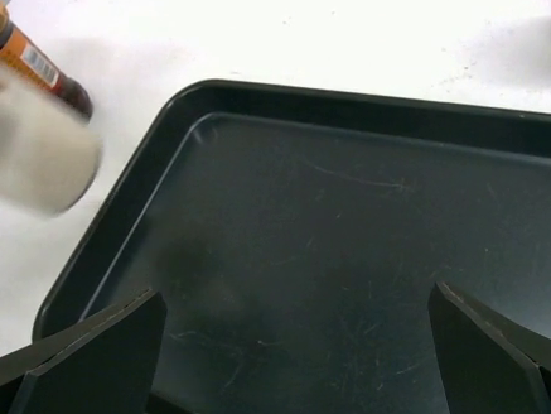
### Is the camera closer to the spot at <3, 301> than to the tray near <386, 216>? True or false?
false

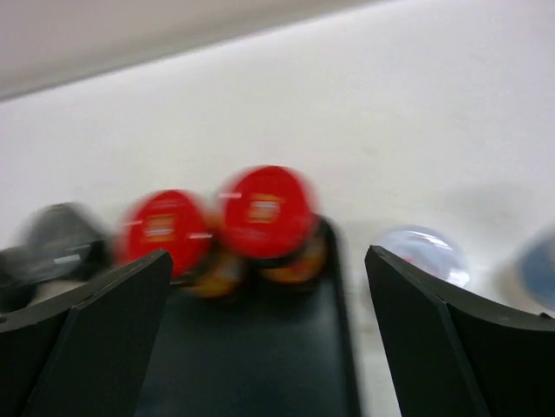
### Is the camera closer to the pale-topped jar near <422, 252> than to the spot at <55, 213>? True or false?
true

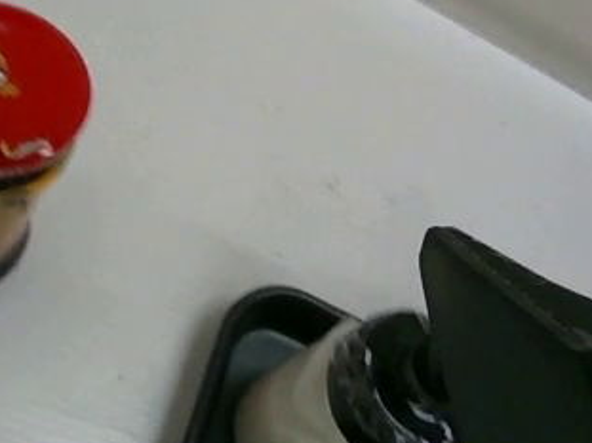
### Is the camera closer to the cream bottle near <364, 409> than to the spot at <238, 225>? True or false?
true

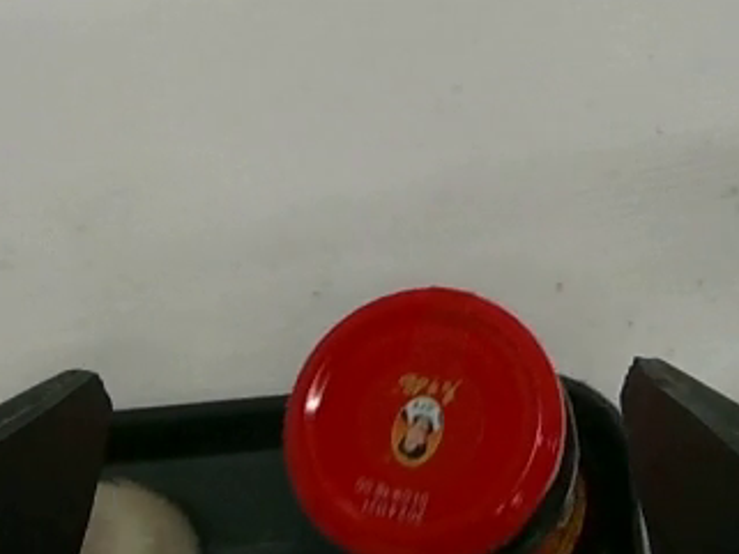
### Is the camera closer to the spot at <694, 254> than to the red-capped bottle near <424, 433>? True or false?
false

